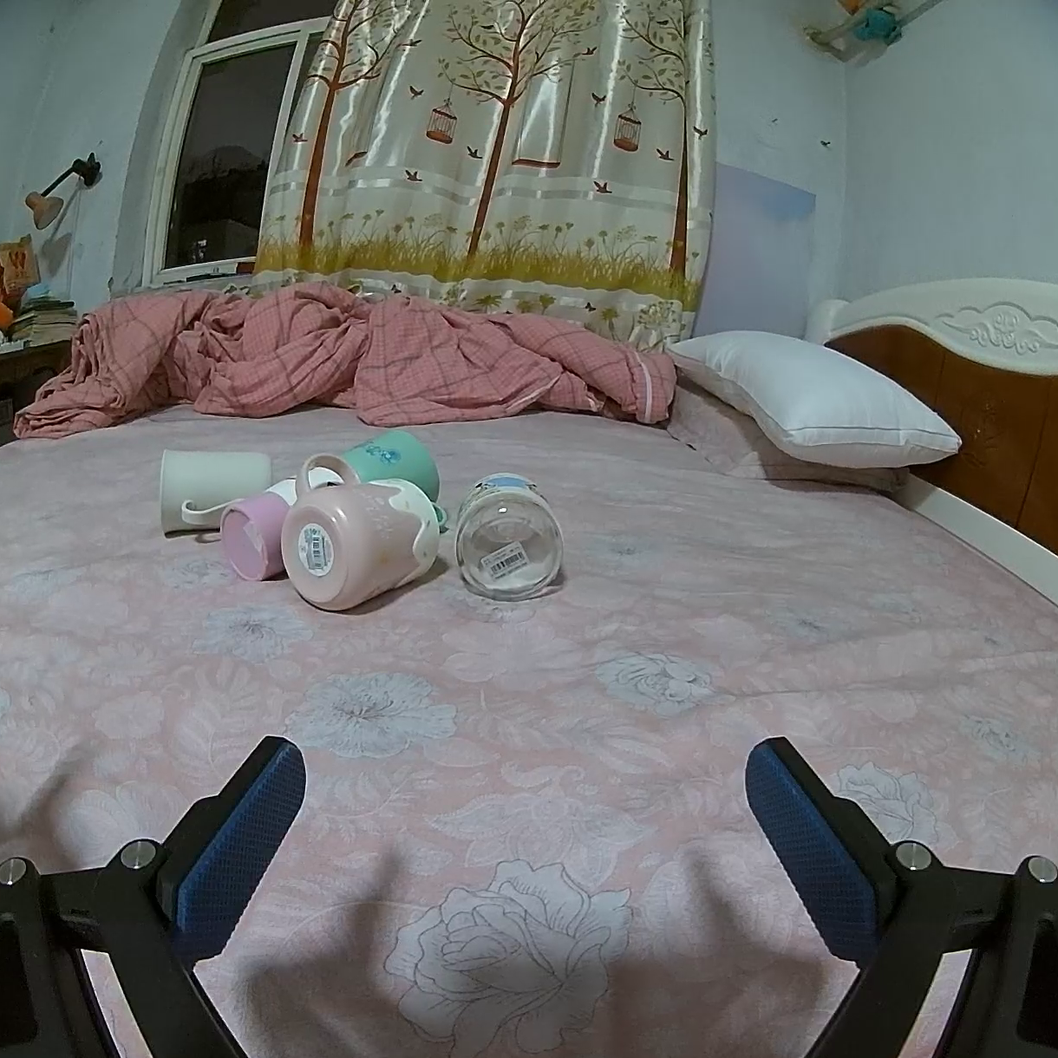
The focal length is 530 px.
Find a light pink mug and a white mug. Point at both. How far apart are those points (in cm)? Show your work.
Light pink mug: pixel (354, 547), depth ≈ 32.7 cm
White mug: pixel (215, 486), depth ≈ 42.4 cm
Gap in the image plane ≈ 18.8 cm
Depth gap = 42.4 − 32.7 = 9.7 cm
Total distance = √(gap in the image plane² + depth gap²) = √(18.8² + 9.7²) = 21.2 cm
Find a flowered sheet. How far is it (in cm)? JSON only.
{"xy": [527, 695], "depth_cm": 28.5}
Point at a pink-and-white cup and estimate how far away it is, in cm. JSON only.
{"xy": [256, 538], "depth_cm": 35.7}
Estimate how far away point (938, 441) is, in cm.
74.9
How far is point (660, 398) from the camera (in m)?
1.16
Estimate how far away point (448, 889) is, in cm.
16.5
